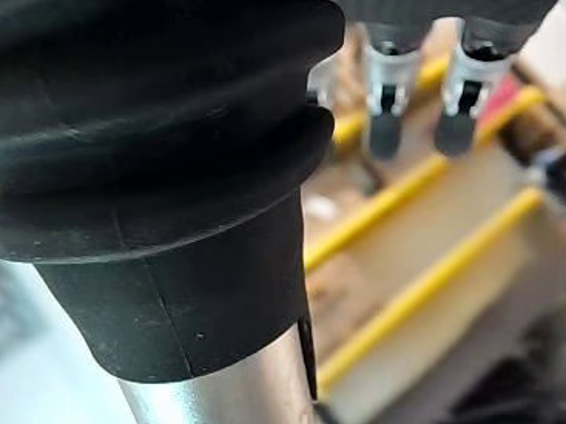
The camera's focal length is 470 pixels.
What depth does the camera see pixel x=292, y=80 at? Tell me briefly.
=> The distance from the camera to pixel x=292, y=80 is 6.4 cm.
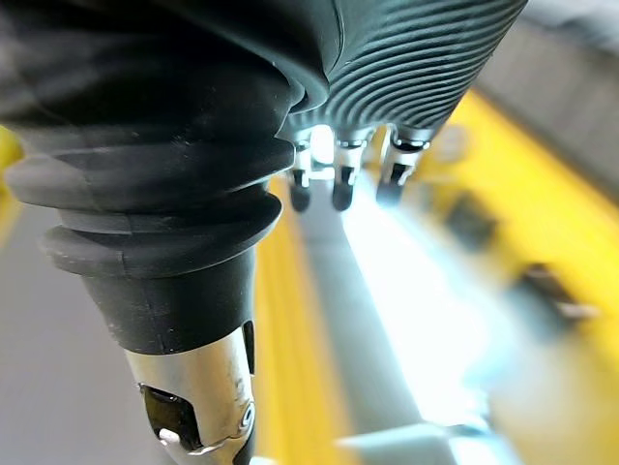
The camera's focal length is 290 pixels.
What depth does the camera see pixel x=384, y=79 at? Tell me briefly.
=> The distance from the camera to pixel x=384, y=79 is 7.6 cm.
